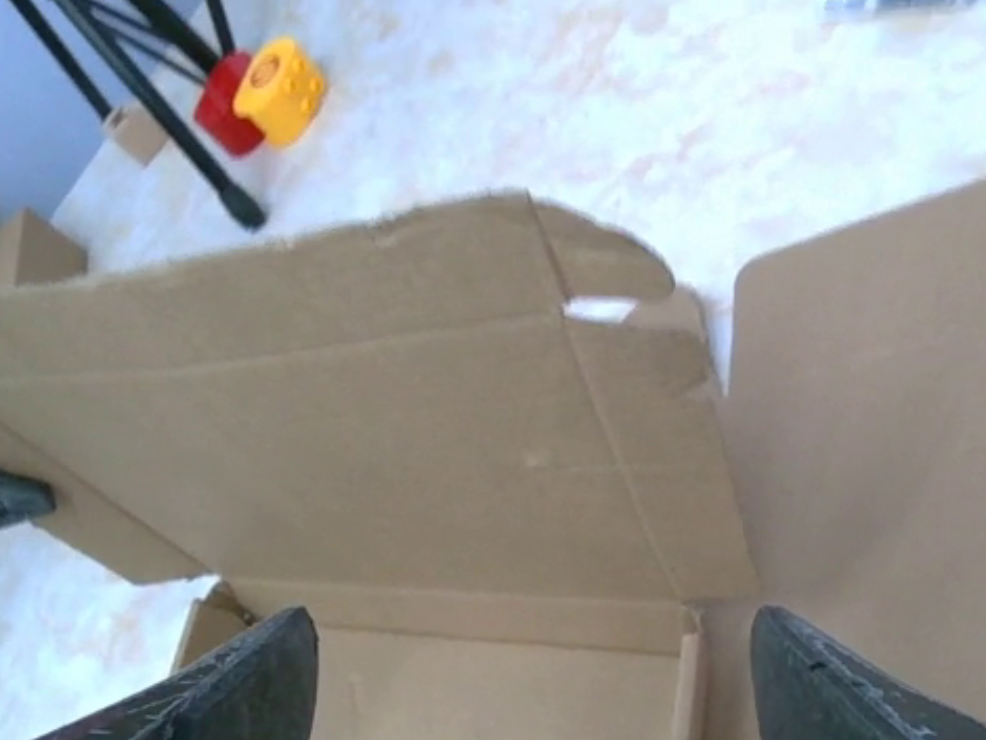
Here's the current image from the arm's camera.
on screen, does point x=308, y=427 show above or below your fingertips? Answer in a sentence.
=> In the frame, point x=308, y=427 is above the fingertips.
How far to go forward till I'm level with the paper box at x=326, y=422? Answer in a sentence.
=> Counting only the direction the gripper points, the paper box at x=326, y=422 is ahead of the jaw tips by 0.092 meters.
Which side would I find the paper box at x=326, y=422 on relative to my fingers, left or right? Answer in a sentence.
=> With respect to the fingers, the paper box at x=326, y=422 is located on the left.
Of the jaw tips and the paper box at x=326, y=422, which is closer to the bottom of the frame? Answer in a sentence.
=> The jaw tips are closer to the bottom edge than the paper box at x=326, y=422.
